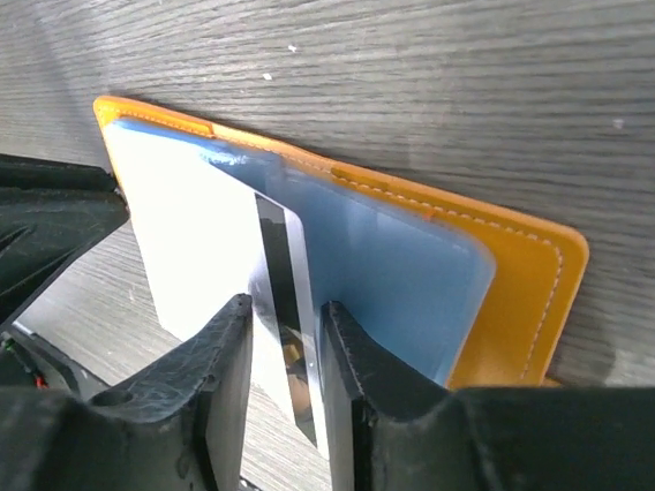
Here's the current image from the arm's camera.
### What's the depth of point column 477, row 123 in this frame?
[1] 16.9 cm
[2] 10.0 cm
[2] 10.0 cm

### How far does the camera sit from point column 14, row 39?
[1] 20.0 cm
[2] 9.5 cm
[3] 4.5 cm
[1] 20.0 cm

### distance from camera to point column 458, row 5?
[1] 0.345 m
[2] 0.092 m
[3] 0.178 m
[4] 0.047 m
[2] 0.092 m

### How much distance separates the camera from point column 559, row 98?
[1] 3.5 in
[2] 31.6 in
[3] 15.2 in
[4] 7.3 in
[1] 3.5 in

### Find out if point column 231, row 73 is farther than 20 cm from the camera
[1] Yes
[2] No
[2] No

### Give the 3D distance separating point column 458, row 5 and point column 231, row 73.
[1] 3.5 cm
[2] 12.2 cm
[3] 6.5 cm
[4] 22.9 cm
[3] 6.5 cm

